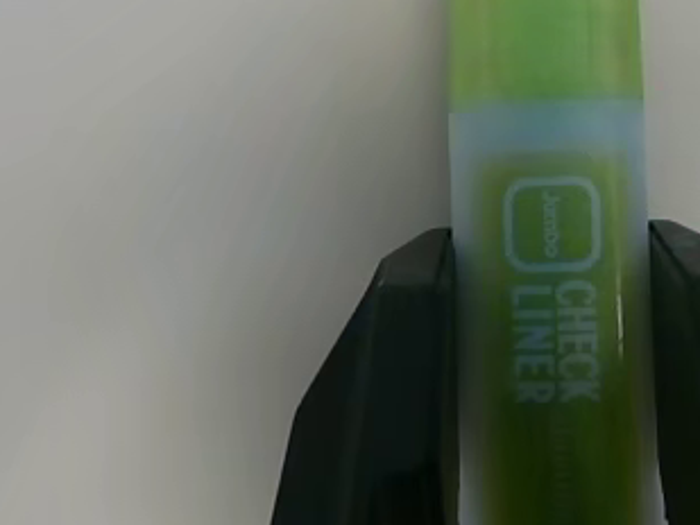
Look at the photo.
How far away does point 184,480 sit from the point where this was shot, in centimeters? about 15.5 centimeters
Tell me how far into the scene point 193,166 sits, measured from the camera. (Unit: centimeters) about 16.3 centimeters
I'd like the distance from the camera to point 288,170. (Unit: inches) about 6.3 inches
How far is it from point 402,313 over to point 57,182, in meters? about 0.095 meters
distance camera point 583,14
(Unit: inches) about 4.0 inches
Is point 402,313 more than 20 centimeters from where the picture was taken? nope
